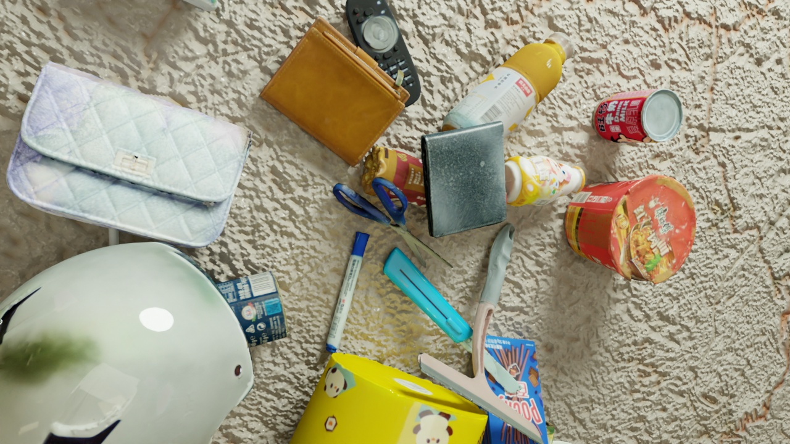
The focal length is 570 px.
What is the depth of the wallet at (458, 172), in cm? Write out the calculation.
Edge pixels: (463, 128), (463, 231)
Actual size parallel to the image plane ≈ 11.6 cm
Size in the image = 231 - 128 = 103 px
Distance from the camera = focal length * actual size / size in the image = 570 * 11.6 / 103 = 64.2 cm
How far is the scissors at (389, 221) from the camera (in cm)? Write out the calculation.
Edge pixels: (339, 183), (451, 266)
Actual size parallel to the image plane ≈ 15.8 cm
Size in the image = sqrt((451 - 339)^2 + (266 - 183)^2) = 139 px
Distance from the camera = focal length * actual size / size in the image = 570 * 15.8 / 139 = 64.8 cm
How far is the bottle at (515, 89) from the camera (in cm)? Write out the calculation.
Edge pixels: (455, 129), (562, 33)
Actual size parallel to the image plane ≈ 17.3 cm
Size in the image = sqrt((562 - 455)^2 + (129 - 33)^2) = 144 px
Distance from the camera = focal length * actual size / size in the image = 570 * 17.3 / 144 = 68.5 cm
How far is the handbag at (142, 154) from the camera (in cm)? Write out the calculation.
Edge pixels: (20, 126), (233, 196)
Actual size parallel to the image plane ≈ 21.4 cm
Size in the image = sqrt((233 - 20)^2 + (196 - 126)^2) = 224 px
Distance from the camera = focal length * actual size / size in the image = 570 * 21.4 / 224 = 54.5 cm
